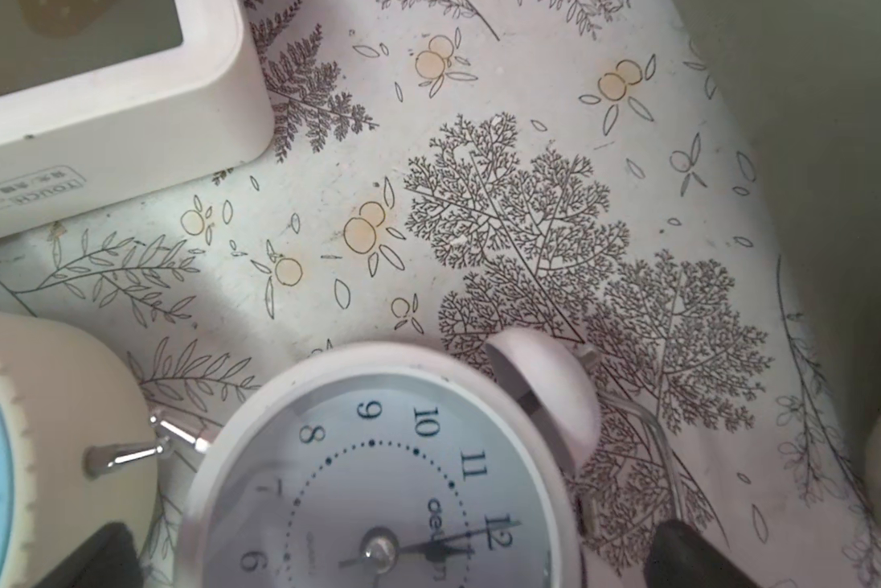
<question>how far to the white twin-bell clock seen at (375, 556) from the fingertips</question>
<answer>Close to 0.4 inches.</answer>
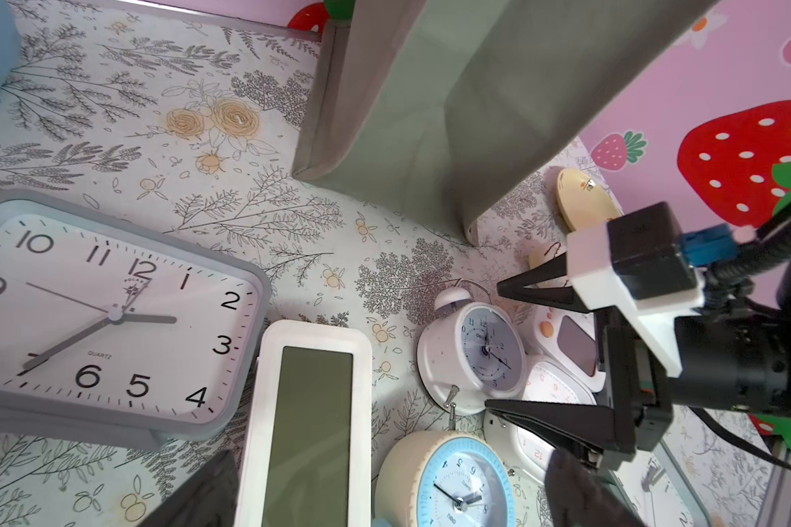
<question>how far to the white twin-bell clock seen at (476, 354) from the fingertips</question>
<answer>Close to 7.6 inches.</answer>
